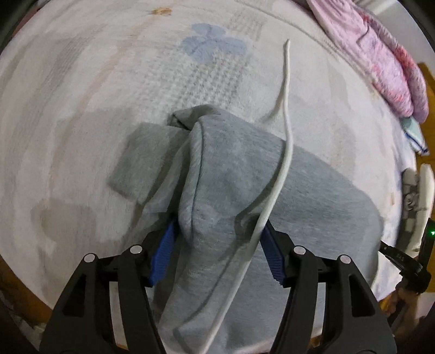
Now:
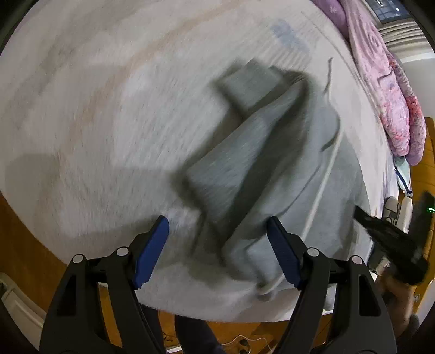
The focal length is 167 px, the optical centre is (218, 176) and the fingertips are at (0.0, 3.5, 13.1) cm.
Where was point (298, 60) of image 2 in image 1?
[226, 72]
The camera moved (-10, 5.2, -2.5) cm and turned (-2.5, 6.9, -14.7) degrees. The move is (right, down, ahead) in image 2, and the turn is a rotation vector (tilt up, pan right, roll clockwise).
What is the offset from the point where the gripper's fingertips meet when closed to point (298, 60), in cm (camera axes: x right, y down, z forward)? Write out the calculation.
In image 1: (226, 72)
Lens distortion: too large to triangulate
Depth by eye ≈ 18.4 cm
Right of the camera ≈ 12.0 cm
Down from the camera ≈ -17.3 cm
From the fingertips = (right, down, depth) - fingertips = (12.0, -17.3, 18.4) - (0.0, 3.5, 13.1) = (12.0, -20.8, 5.3) cm
Between the fingers? no
